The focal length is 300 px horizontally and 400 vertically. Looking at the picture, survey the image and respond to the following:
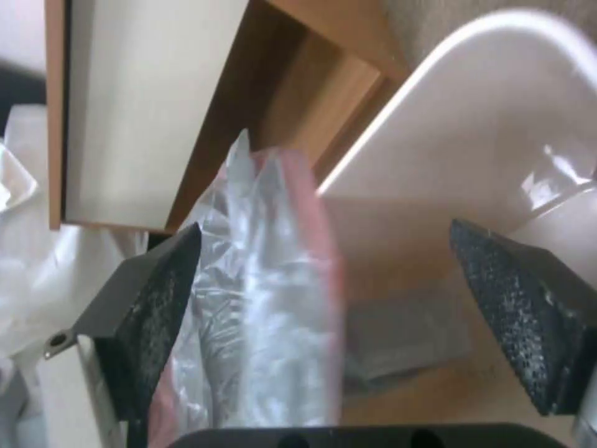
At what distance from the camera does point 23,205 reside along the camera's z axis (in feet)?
1.693

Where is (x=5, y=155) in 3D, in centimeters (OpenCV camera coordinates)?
(-50.9, -8.8, 51.7)

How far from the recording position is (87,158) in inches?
15.74

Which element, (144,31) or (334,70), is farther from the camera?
(334,70)

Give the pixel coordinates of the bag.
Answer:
[262,299]

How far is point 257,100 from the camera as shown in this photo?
0.734 meters

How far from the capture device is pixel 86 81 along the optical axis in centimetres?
33.0

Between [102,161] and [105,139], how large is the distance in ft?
0.110

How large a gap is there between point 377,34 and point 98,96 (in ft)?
1.246

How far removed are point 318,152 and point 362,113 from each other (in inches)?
3.81

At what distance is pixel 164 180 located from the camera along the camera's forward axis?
18.49 inches

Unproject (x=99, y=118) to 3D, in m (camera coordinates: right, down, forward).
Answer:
(-0.245, -0.097, 0.366)

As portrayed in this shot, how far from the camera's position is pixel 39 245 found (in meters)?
0.511

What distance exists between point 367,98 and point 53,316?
0.563 meters

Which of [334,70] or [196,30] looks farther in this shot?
[334,70]

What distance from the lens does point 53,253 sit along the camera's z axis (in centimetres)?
51.1

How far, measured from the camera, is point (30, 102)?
24.90 inches

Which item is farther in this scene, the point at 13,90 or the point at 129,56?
the point at 13,90
